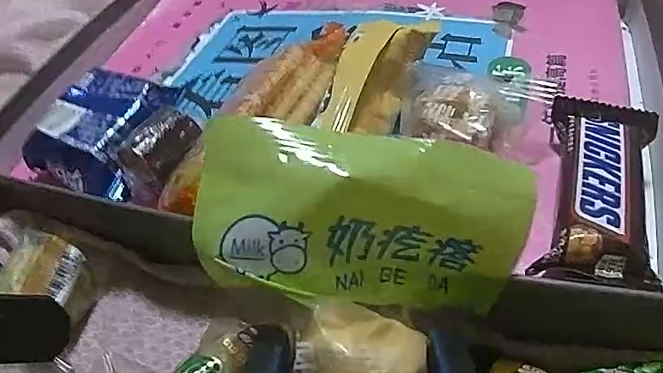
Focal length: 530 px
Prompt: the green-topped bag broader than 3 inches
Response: no

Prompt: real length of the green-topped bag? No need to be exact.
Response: 3 inches

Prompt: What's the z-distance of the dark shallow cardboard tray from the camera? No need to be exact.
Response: 5 inches

